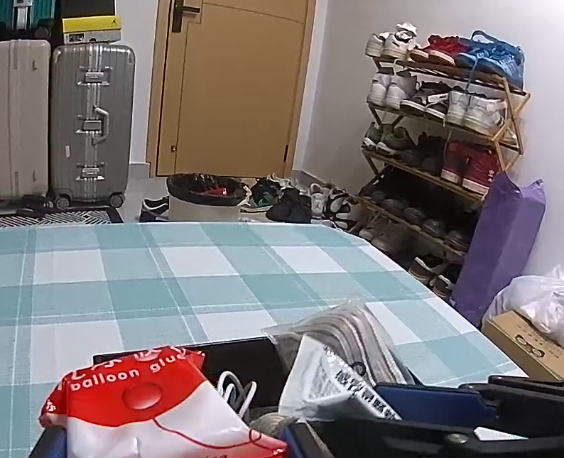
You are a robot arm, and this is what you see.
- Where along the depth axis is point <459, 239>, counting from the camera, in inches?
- About 60.1 inches from the camera.
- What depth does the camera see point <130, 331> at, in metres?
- About 0.342 metres.
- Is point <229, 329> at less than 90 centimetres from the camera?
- Yep.
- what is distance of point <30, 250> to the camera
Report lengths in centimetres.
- 44.3 centimetres, roughly.
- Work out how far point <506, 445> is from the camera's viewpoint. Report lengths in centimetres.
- It's about 11.0 centimetres away.
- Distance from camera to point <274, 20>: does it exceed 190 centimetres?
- Yep.
